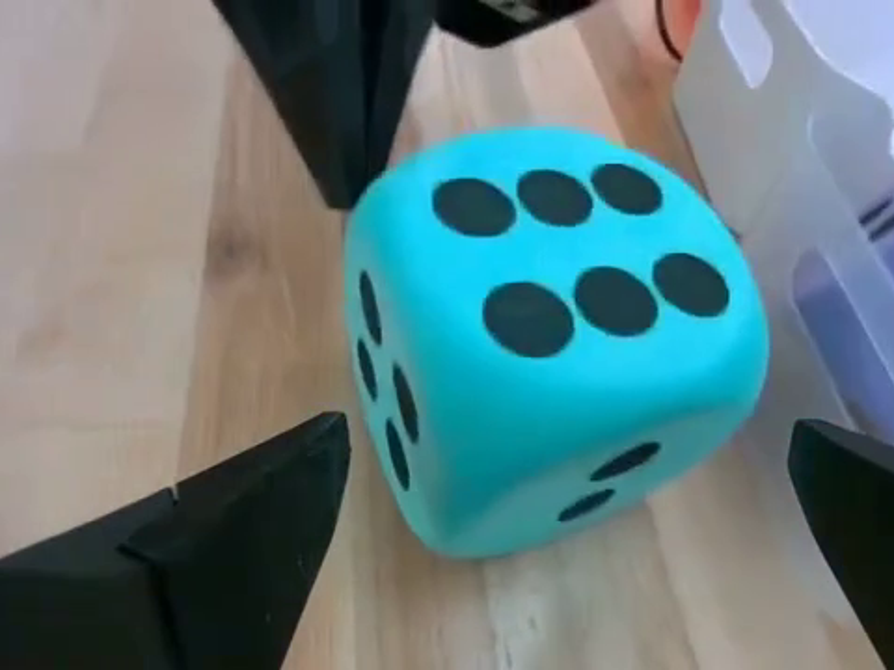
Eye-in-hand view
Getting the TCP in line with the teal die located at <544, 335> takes 0.6 cm to the left and 1.9 cm up.
